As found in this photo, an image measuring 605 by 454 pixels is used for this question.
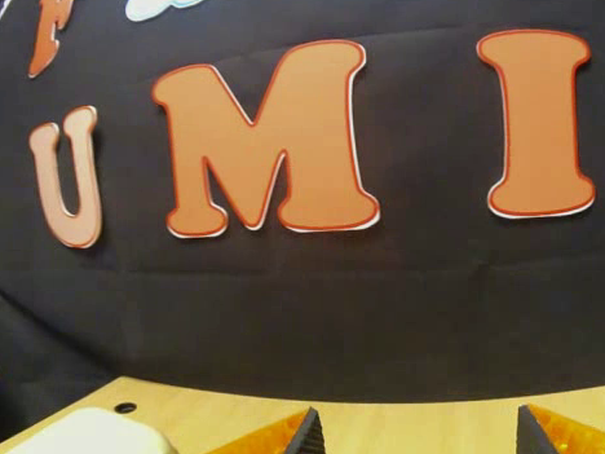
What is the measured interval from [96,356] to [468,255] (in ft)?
2.798

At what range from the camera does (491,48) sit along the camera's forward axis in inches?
18.71

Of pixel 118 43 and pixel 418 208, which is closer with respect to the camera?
pixel 418 208

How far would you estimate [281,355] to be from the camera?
683mm

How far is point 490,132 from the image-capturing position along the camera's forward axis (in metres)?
0.500

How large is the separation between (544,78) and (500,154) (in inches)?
5.54

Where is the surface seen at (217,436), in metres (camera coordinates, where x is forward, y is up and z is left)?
(0.623, -0.397, 0.167)

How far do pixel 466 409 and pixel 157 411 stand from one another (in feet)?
1.914

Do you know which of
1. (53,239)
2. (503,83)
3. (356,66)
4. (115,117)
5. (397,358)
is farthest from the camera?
(53,239)

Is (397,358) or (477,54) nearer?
(477,54)

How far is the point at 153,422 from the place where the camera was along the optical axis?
68.3 cm

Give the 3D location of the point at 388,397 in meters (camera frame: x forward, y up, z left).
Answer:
(0.641, -0.329, -0.132)

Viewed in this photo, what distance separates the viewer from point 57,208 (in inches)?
30.74

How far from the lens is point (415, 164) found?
0.540 meters

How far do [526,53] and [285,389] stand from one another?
28.82 inches

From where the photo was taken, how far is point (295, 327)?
0.659m

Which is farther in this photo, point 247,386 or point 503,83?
point 247,386

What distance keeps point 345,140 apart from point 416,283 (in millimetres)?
253

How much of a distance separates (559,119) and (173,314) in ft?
2.402

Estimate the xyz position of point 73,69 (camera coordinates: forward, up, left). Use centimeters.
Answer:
(71.1, 35.6, 50.1)

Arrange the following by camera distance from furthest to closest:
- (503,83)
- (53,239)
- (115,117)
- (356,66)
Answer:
1. (53,239)
2. (115,117)
3. (356,66)
4. (503,83)

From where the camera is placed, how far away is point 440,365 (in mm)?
596

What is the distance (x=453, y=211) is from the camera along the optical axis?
53.7 cm
